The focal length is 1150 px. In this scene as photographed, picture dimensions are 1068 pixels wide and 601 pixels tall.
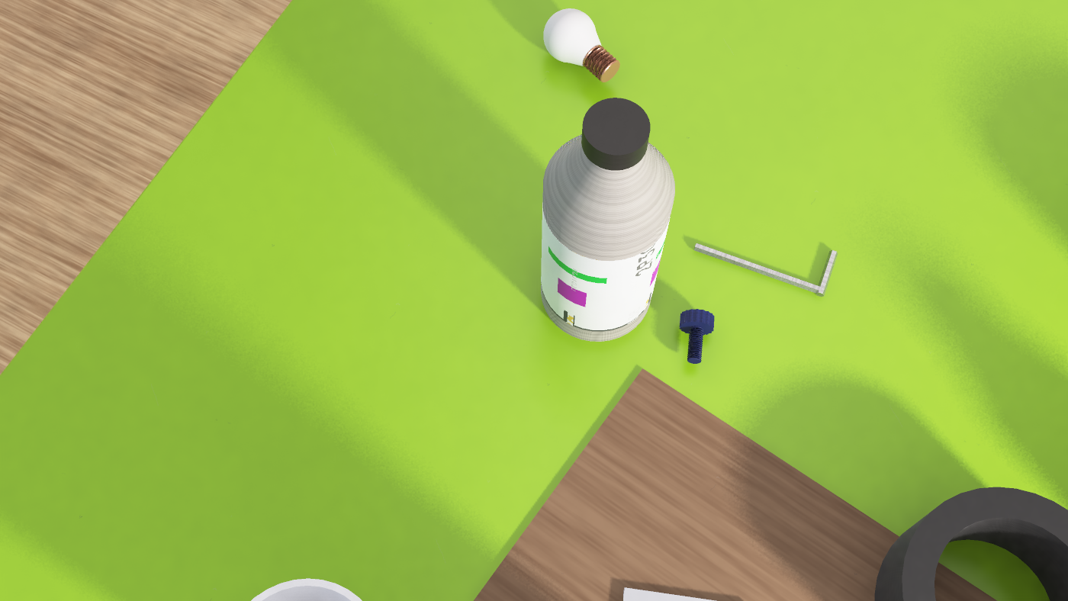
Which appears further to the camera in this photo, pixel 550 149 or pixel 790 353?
pixel 550 149

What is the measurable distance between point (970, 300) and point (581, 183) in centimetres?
27.1

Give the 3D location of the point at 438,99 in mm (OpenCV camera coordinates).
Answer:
(-60, -126, 719)

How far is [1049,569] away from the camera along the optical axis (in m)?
0.581

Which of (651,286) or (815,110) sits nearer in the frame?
(651,286)

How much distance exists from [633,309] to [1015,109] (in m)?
0.291

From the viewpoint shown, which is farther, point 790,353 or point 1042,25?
point 1042,25

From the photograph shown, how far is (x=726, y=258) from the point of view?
26.33 inches

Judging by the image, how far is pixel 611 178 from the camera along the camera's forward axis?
521 mm

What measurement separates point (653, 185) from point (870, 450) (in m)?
0.207

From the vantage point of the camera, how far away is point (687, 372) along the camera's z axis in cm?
64.4

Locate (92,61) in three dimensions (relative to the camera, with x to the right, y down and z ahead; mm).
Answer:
(-715, -387, 1861)

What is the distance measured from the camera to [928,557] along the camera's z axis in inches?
21.70

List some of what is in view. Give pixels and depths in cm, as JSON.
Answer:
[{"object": "bolt", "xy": [696, 329], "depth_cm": 64.1}, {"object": "bulb", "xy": [578, 43], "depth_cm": 70.4}]

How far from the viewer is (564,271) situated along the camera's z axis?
585 millimetres

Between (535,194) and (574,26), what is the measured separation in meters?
0.108

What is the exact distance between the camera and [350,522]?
60.8 cm

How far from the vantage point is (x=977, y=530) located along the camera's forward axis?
0.583 meters
